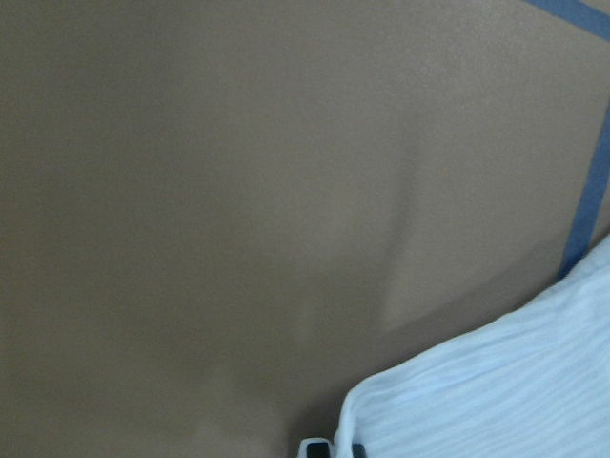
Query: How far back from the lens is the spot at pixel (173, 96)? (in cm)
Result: 15.0 cm
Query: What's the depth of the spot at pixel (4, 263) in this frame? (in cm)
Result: 14.2 cm
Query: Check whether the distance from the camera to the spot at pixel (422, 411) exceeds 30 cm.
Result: No
